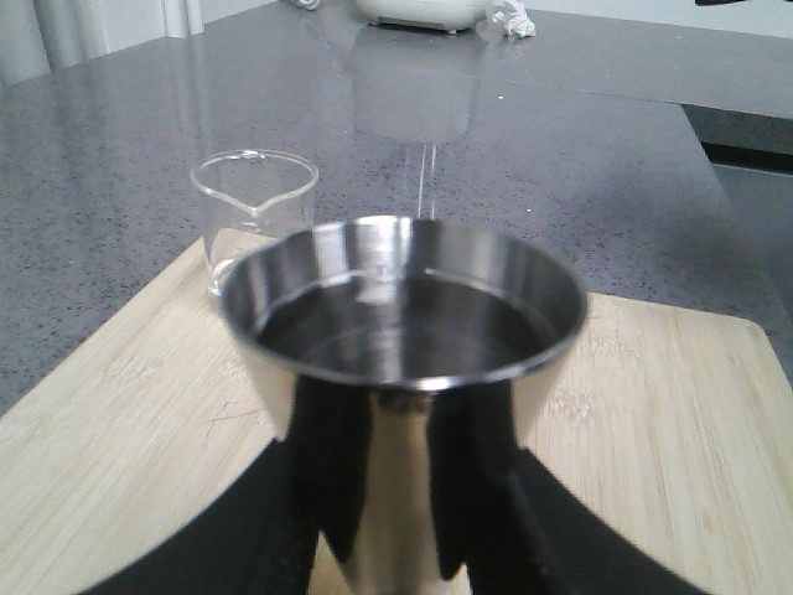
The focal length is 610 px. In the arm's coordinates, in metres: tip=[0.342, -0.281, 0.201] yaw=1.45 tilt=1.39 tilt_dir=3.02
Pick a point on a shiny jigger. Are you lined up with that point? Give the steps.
Shiny jigger: at (403, 343)
Spot straight below the gripper: (395, 446)
Error right in the image ≈ -0.001 m
Error up in the image ≈ -0.002 m
Image right, in the arm's axes = (cos(yaw), sin(yaw)) = (cos(1.45), sin(1.45)) = (0.121, 0.993)
Image up, in the arm's axes = (-sin(yaw), cos(yaw)) = (-0.993, 0.121)
Move = error right * image right + error up * image up = -0.001 * (0.121, 0.993) + (-0.002) * (-0.993, 0.121) = (0.002, -0.001) m
Goal = tip + move = (0.342, -0.281) + (0.002, -0.001) = (0.344, -0.282) m
Distance to move = sqrt(0.002^2 + (-0.001)^2) = 0.002 m
Lined up (within 0.02 m)? 0.002 < 0.02, so yes
